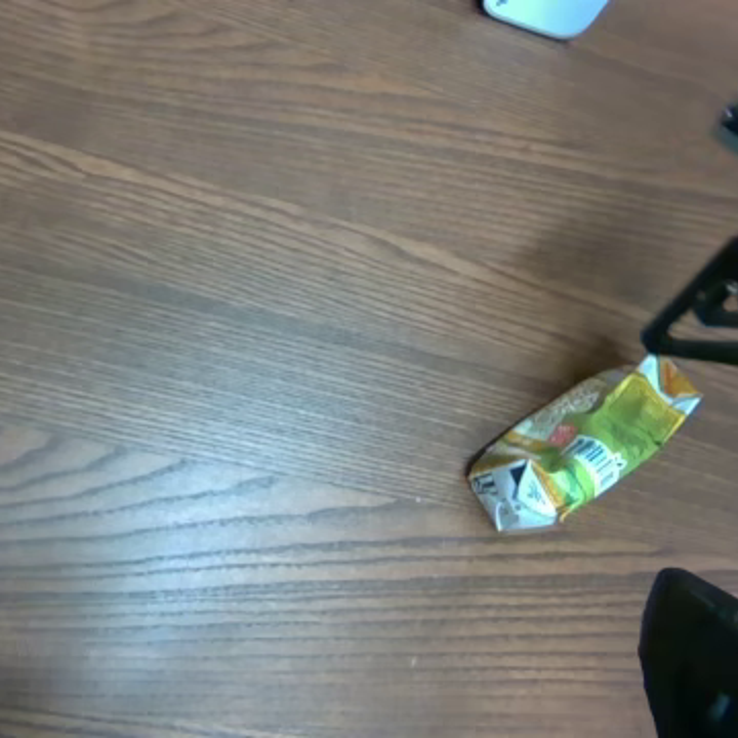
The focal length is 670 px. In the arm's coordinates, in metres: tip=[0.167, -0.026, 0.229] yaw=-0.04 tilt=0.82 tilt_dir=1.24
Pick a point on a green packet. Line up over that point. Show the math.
Green packet: at (554, 462)
Where the gripper would land: (130, 593)
Offset right in the picture ≈ 0.206 m
Offset up in the picture ≈ 0.065 m
Picture right, in the arm's axes = (cos(yaw), sin(yaw)) = (cos(-0.04), sin(-0.04)) = (0.999, -0.040)
Picture up, in the arm's axes = (-sin(yaw), cos(yaw)) = (0.040, 0.999)
Move = offset right × picture right + offset up × picture up = 0.206 × (0.999, -0.040) + 0.065 × (0.040, 0.999) = (0.208, 0.057) m
New position = tip + move = (0.167, -0.026) + (0.208, 0.057) = (0.375, 0.031) m
Distance to move = √(0.208² + 0.057²) = 0.216 m
Already lined up (within 0.02 m)? 0.216 ≥ 0.02, so no
